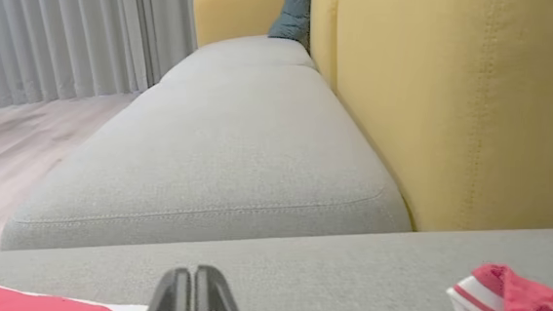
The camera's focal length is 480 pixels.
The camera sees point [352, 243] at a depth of 41.8 cm.
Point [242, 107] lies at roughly 100.2 cm from the camera.
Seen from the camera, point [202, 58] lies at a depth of 207.4 cm.
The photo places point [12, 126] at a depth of 297.4 cm.
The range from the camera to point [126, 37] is 365.6 cm.
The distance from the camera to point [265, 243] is 42.5 cm.
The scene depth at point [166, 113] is 100.3 cm.
